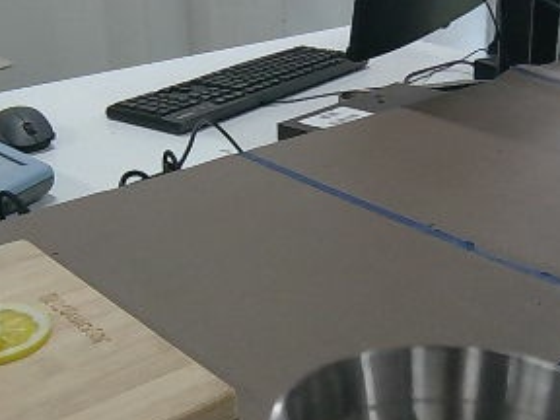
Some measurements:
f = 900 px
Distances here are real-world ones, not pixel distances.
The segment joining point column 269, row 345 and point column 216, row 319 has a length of 4.3 centimeters.
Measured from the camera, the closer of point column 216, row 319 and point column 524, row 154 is point column 216, row 319.
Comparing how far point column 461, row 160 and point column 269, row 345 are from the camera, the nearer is point column 269, row 345.
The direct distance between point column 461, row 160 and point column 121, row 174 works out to 44.2 centimeters.
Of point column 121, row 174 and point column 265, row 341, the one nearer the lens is point column 265, row 341.
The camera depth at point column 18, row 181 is 96.8 centimeters.
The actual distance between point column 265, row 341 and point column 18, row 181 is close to 53.2 centimeters.
